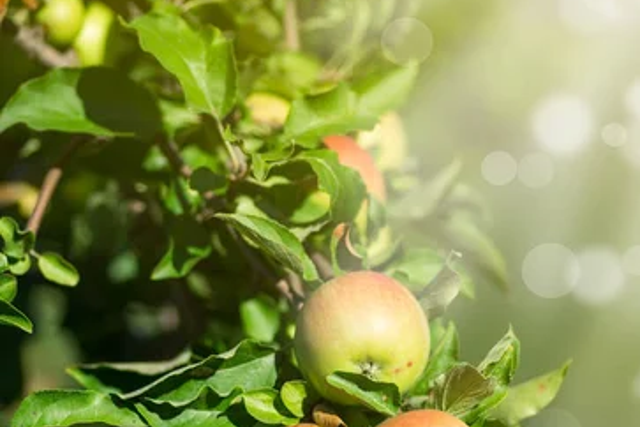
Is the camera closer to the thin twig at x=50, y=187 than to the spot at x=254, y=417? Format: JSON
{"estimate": false}
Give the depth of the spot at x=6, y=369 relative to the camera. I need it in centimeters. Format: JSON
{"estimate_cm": 115.3}
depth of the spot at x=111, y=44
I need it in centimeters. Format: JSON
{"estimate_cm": 105.6}
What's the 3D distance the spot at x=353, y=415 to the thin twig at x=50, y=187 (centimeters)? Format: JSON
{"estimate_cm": 26.9}
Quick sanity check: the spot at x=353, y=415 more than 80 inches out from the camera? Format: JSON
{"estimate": false}
